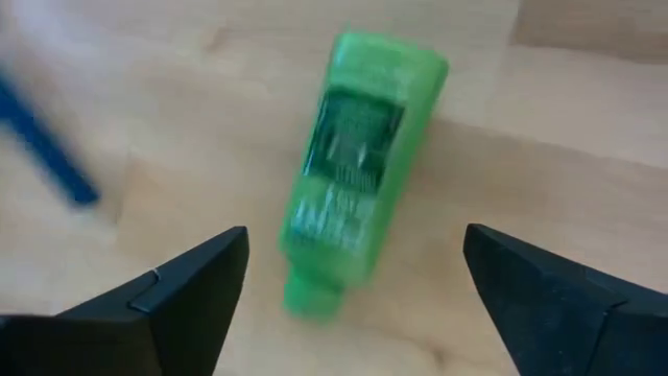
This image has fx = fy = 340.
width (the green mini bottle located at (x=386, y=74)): 3.3 cm
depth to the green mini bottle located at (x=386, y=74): 10.2 cm
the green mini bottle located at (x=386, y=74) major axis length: 9.9 cm
